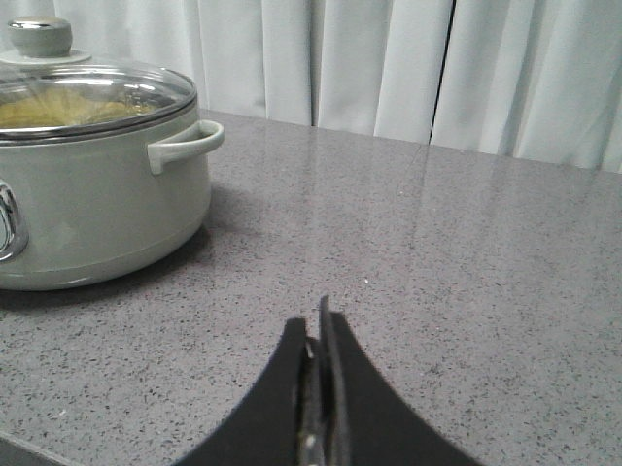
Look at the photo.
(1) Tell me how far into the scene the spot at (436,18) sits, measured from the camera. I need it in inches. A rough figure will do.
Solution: The spot at (436,18) sits about 27 in away.
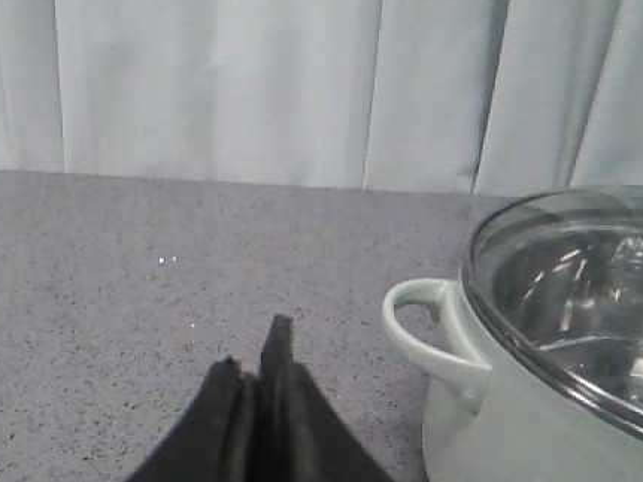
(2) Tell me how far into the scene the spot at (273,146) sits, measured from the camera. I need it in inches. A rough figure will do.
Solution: The spot at (273,146) sits about 30 in away.
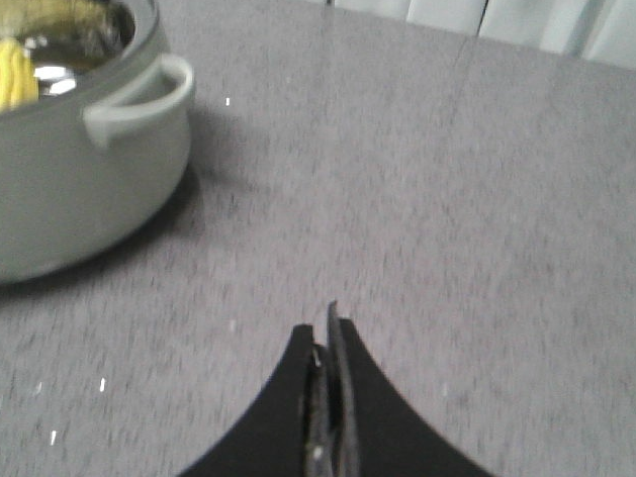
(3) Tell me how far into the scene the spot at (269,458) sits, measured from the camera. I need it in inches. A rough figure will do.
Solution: The spot at (269,458) sits about 3 in away.
